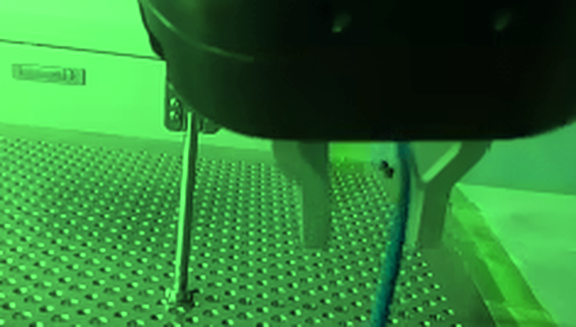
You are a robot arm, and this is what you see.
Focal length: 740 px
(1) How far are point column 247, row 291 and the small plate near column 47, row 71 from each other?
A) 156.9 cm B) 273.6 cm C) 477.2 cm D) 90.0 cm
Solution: D) 90.0 cm
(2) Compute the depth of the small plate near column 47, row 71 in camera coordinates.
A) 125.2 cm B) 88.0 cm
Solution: A) 125.2 cm
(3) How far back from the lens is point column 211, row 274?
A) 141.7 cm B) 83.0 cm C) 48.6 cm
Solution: C) 48.6 cm
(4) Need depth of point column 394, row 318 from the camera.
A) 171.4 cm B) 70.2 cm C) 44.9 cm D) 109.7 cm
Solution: C) 44.9 cm
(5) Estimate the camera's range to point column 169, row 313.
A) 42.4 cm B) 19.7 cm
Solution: A) 42.4 cm
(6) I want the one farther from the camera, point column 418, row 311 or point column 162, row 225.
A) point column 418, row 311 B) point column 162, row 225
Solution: B) point column 162, row 225
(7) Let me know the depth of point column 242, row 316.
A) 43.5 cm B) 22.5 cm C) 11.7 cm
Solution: A) 43.5 cm
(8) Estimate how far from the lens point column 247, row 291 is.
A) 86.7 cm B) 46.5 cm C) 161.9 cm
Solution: B) 46.5 cm
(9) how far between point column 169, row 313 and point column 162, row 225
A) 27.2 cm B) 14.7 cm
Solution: B) 14.7 cm
